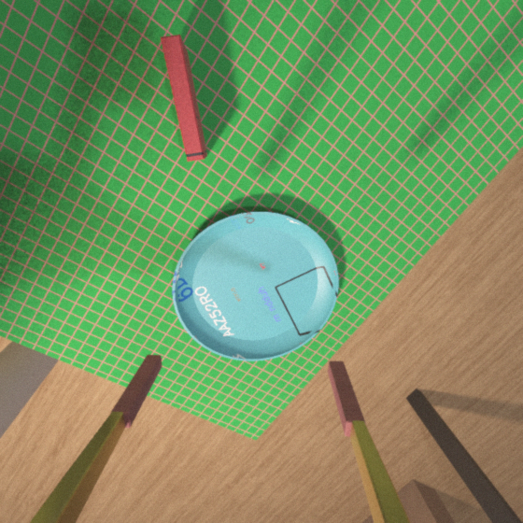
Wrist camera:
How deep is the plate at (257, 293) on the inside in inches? 0.4
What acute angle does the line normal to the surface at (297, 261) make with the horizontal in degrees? 90
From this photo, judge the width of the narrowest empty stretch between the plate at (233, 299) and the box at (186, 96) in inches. 1.7
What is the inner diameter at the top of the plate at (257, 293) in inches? 5.0
